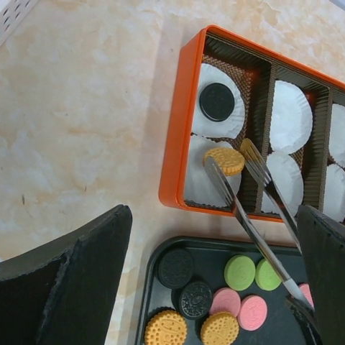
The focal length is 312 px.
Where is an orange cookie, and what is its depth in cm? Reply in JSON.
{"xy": [223, 160], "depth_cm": 37.2}
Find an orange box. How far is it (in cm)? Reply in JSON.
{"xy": [175, 143], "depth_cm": 33.7}
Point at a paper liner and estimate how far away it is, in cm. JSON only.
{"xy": [201, 186], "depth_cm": 37.1}
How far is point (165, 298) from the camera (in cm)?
35.3
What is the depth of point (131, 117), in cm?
34.4
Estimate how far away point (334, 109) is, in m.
0.481
